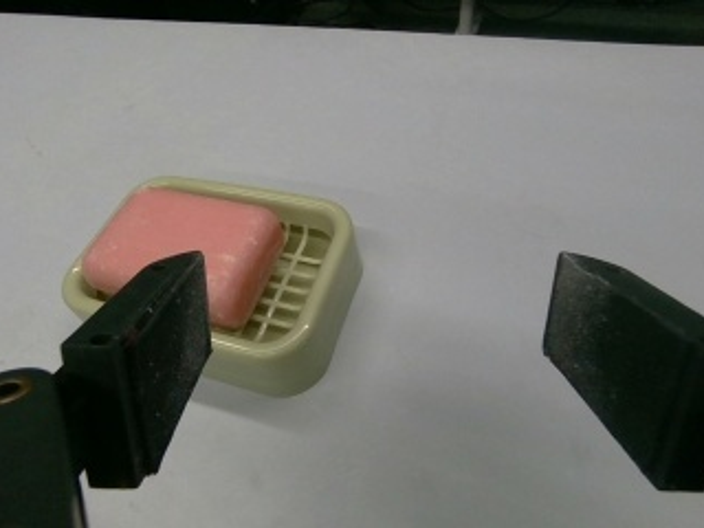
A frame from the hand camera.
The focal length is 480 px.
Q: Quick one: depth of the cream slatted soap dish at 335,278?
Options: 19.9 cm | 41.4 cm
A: 19.9 cm
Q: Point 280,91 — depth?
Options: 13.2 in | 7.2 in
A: 13.2 in
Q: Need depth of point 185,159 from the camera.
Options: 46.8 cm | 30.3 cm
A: 30.3 cm
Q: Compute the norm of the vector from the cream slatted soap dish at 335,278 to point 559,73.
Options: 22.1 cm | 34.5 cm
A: 22.1 cm
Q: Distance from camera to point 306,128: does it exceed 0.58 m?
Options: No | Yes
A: No
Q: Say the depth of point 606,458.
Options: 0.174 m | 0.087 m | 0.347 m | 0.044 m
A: 0.174 m
